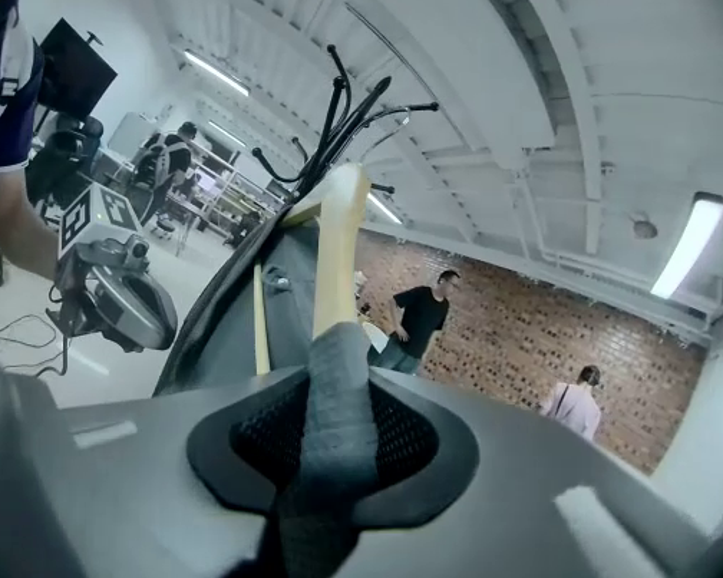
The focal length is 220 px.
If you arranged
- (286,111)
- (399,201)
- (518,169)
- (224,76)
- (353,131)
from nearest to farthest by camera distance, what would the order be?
(353,131), (518,169), (224,76), (286,111), (399,201)

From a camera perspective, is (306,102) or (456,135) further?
(306,102)

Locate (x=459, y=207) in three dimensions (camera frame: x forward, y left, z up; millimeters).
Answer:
(2955, -1487, 1182)

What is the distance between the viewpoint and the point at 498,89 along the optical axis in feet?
2.724

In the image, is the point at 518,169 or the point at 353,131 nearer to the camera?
the point at 353,131

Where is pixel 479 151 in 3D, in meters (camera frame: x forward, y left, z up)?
(1.755, -1.207, 1.316)

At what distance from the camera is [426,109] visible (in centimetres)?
40.7

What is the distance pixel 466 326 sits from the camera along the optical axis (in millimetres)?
2930

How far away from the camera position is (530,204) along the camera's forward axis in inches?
63.45

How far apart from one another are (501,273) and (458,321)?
3.048 ft

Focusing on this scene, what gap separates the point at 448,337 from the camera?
3.058m

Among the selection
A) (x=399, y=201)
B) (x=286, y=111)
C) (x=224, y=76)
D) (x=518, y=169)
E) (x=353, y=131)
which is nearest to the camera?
(x=353, y=131)

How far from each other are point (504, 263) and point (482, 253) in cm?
40.8

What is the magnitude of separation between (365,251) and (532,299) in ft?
12.592

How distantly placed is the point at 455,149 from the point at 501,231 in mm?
1533

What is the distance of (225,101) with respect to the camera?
2.856 metres

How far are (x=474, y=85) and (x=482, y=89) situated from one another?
0.058 metres

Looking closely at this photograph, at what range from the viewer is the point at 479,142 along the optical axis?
1328 millimetres

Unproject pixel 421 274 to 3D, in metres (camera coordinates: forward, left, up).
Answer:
(3.906, -1.091, 0.251)

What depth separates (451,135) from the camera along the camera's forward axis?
1.770m

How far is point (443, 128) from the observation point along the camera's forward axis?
68.15 inches

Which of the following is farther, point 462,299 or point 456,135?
point 462,299

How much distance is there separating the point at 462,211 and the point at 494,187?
2.910 ft
